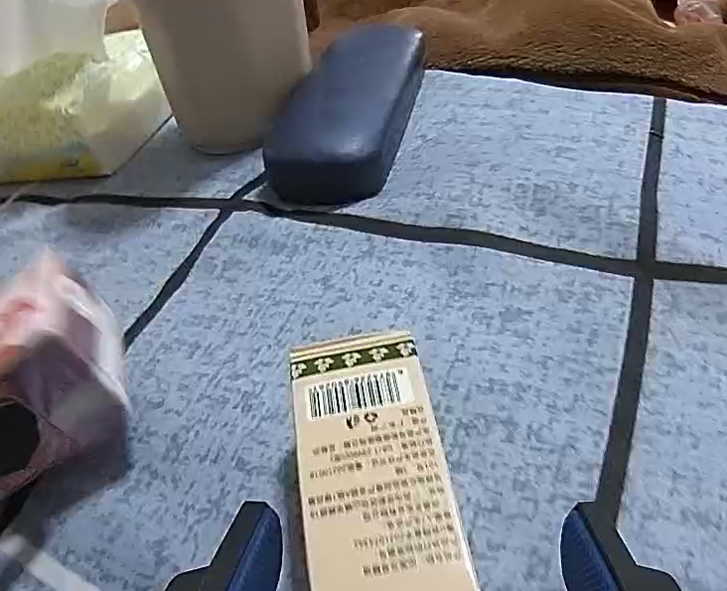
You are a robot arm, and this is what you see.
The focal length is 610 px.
Query: Need the closer of the spot at column 523, row 444 and the spot at column 659, row 105 to the camera.
Result: spot at column 523, row 444
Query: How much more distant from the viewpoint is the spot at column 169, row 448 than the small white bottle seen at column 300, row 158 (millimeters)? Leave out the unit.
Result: Not visible
